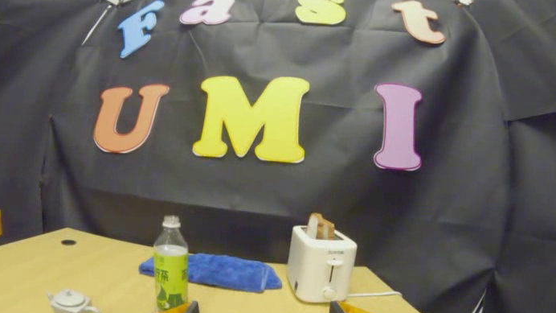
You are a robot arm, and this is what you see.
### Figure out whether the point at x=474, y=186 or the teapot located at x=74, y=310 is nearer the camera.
The teapot located at x=74, y=310 and the point at x=474, y=186 differ in depth, and the closer of them is the teapot located at x=74, y=310.

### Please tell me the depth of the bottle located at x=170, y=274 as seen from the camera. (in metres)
The distance between the lens and the bottle located at x=170, y=274 is 0.364 meters.

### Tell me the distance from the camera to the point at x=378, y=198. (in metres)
The distance between the lens and the point at x=378, y=198 is 0.726 meters.

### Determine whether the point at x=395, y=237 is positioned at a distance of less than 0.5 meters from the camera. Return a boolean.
False

